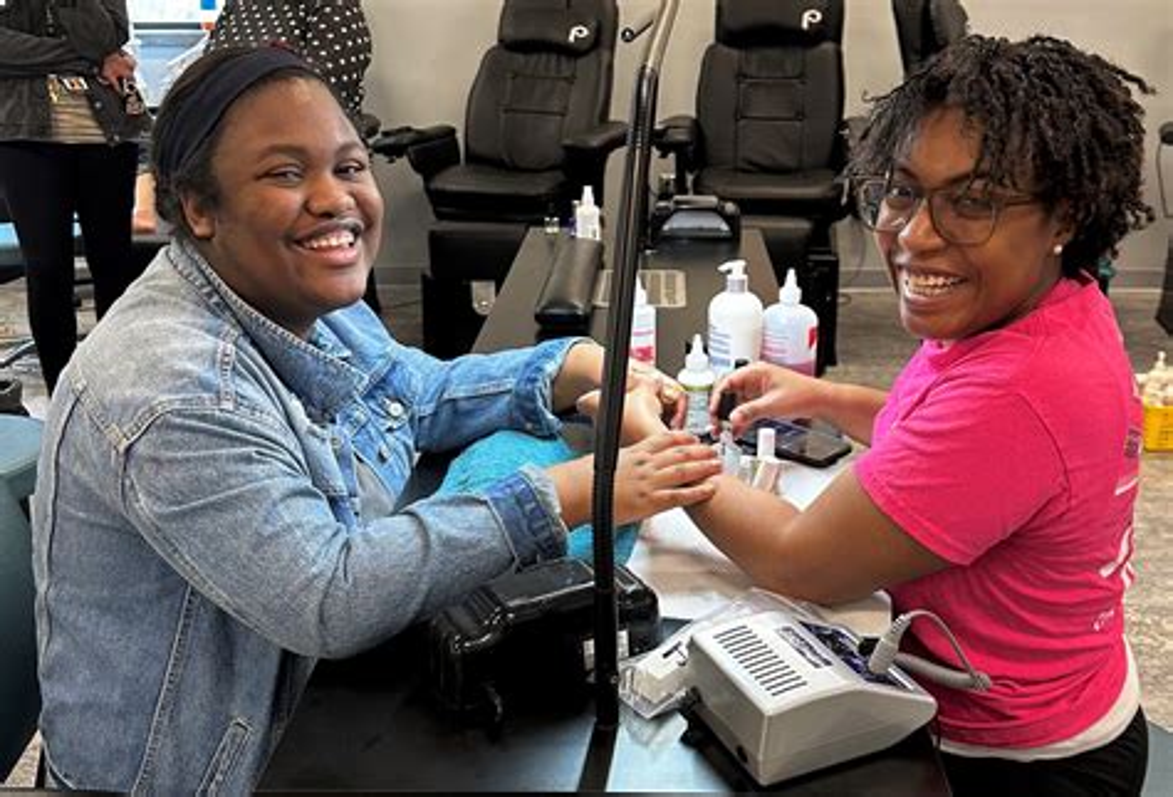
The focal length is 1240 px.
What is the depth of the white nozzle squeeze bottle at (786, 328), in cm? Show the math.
Endpoints: (792, 269), (789, 369)
Actual span ≈ 14.4 cm
Span in the image = √((792 − 789)² + (369 − 269)²) = 100 px
Depth = focal length × actual span / span in the image = 1240 × 14.4 / 100 = 178.6 cm
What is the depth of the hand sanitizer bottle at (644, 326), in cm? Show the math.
Endpoints: (638, 273), (638, 362)
Actual span ≈ 13.0 cm
Span in the image = 362 − 273 = 89 px
Depth = focal length × actual span / span in the image = 1240 × 13.0 / 89 = 181.1 cm
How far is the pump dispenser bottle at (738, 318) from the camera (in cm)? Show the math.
Endpoints: (734, 259), (730, 372)
Actual span ≈ 16.2 cm
Span in the image = √((734 − 730)² + (372 − 259)²) = 113 px
Depth = focal length × actual span / span in the image = 1240 × 16.2 / 113 = 177.8 cm
